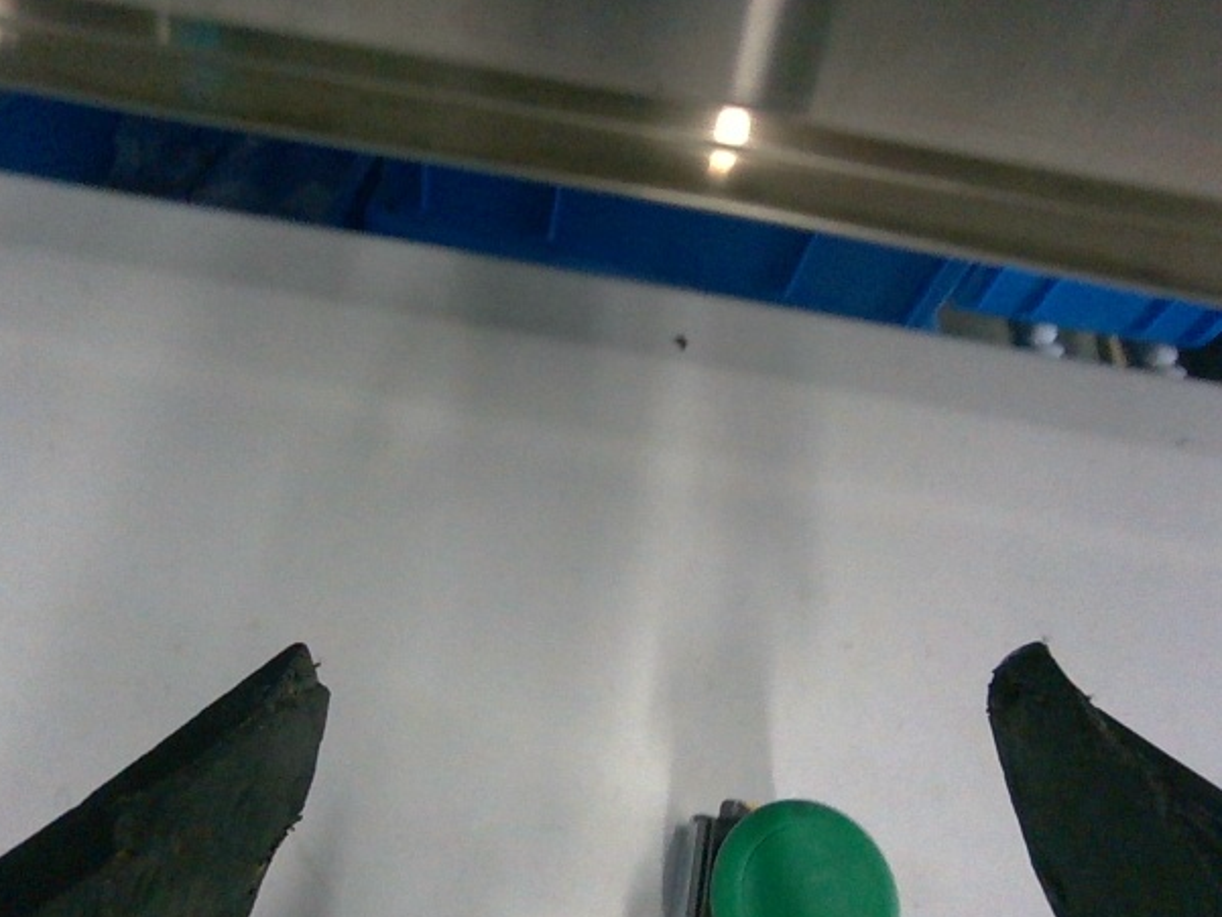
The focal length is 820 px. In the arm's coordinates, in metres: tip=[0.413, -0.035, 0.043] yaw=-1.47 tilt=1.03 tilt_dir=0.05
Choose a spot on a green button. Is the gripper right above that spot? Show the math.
Green button: at (806, 885)
Going straight down, the gripper lands at: (576, 820)
Offset right in the image ≈ 0.040 m
Offset up in the image ≈ -0.019 m
Image right, in the arm's axes = (cos(yaw), sin(yaw)) = (cos(-1.47), sin(-1.47)) = (0.101, -0.995)
Image up, in the arm's axes = (-sin(yaw), cos(yaw)) = (0.995, 0.101)
Move = offset right × image right + offset up × image up = 0.040 × (0.101, -0.995) + (-0.019) × (0.995, 0.101) = (-0.015, -0.042) m
Target = tip + move = (0.413, -0.035) + (-0.015, -0.042) = (0.398, -0.077) m
Distance to move = √((-0.015)² + (-0.042)²) = 0.045 m
Lined up (within 0.02 m)? 0.045 ≥ 0.02, so no
